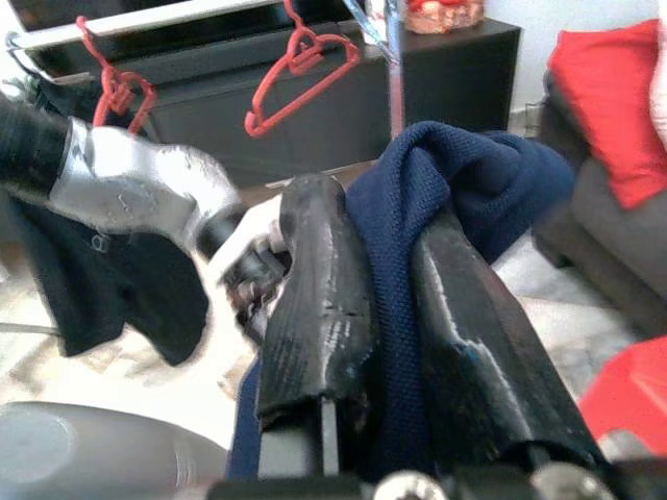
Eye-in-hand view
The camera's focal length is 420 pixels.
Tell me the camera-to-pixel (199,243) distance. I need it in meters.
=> 0.290 m
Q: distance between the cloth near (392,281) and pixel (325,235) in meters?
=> 0.013 m
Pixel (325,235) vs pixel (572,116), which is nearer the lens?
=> pixel (325,235)
